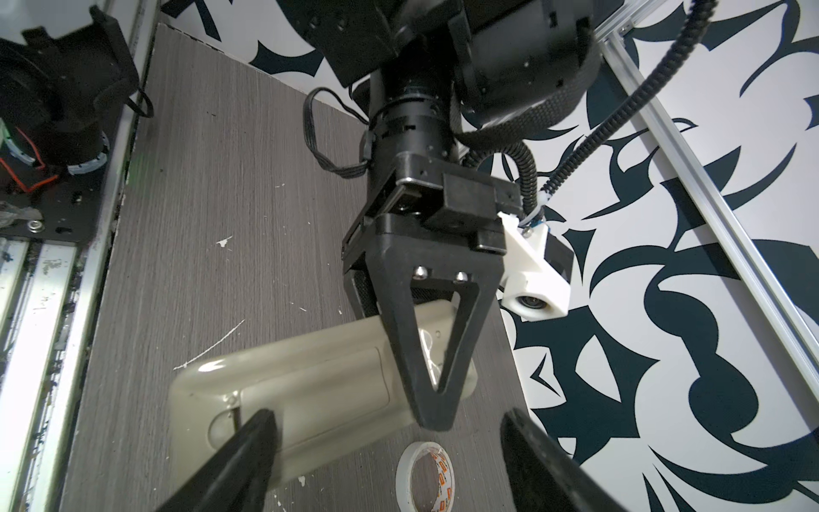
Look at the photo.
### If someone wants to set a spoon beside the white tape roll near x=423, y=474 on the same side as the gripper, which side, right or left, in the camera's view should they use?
left

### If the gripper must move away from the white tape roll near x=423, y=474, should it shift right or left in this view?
left

